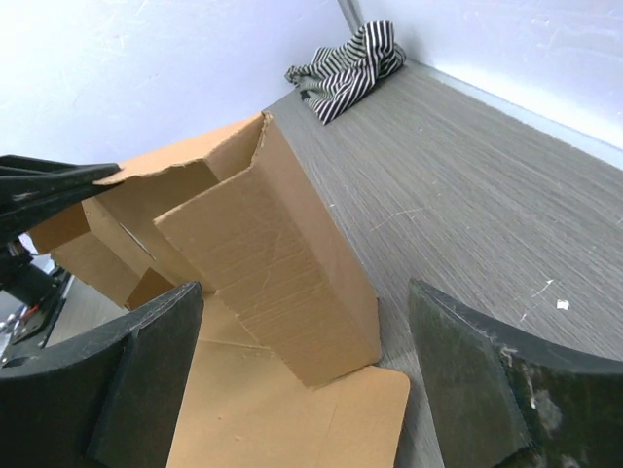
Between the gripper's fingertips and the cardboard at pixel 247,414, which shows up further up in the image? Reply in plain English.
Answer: In the image, the gripper's fingertips appear further up.
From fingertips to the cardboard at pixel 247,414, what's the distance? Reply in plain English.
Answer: My estimate: 21 centimetres.
